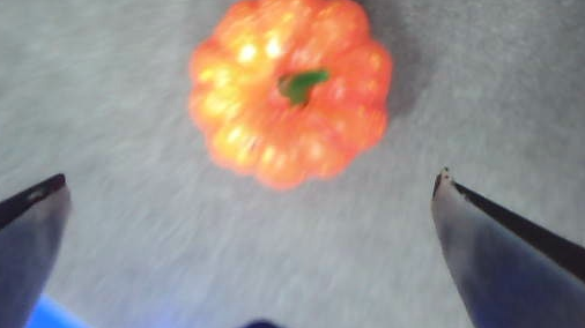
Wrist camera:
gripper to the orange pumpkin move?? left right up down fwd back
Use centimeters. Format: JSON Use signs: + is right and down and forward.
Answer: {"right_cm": 1.5, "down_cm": -0.6, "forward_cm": 7.1}
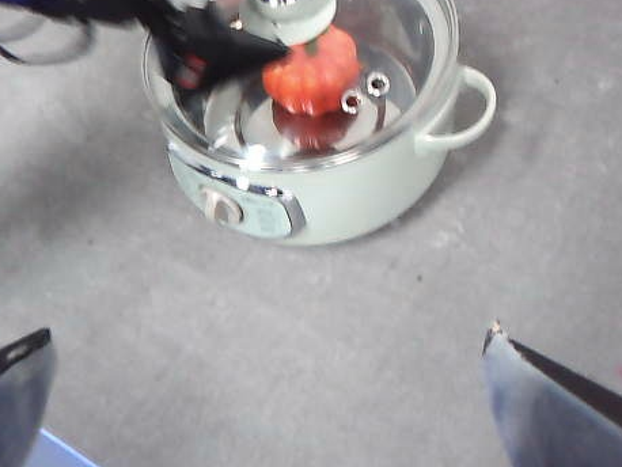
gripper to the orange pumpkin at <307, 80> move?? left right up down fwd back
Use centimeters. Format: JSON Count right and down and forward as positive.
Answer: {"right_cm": 3.0, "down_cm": -0.4, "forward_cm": 39.2}
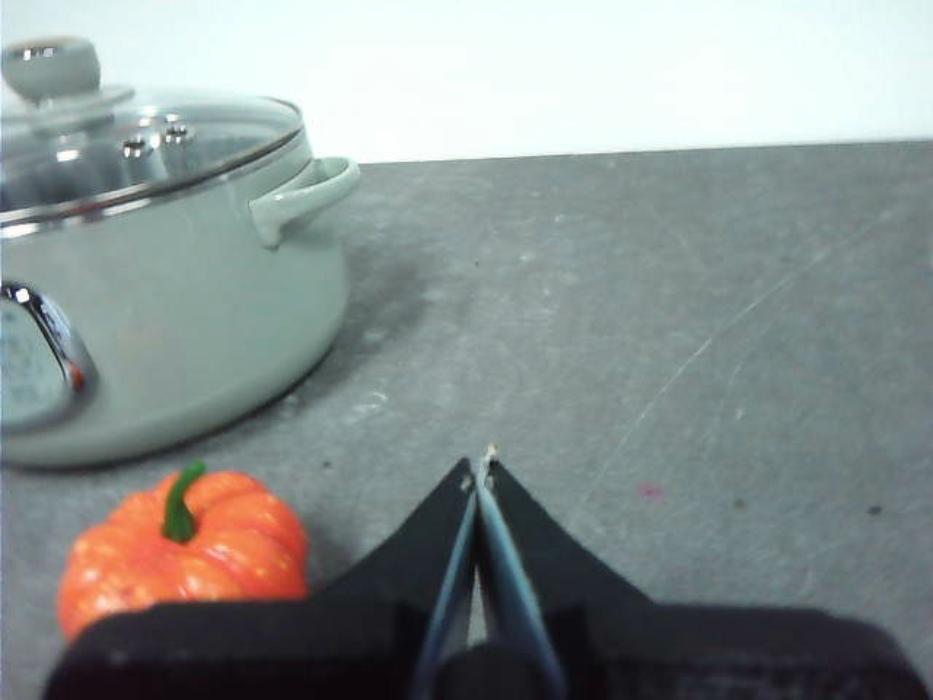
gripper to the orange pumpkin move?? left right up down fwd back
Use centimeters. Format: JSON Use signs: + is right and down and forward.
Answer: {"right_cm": -9.8, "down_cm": 7.3, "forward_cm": 7.6}
